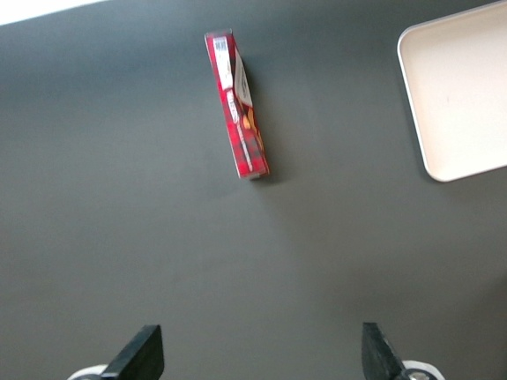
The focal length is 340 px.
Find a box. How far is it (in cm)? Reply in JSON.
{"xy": [226, 61], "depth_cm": 48.1}
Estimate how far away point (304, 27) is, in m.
0.59
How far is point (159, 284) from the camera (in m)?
0.61
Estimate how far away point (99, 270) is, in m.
0.62
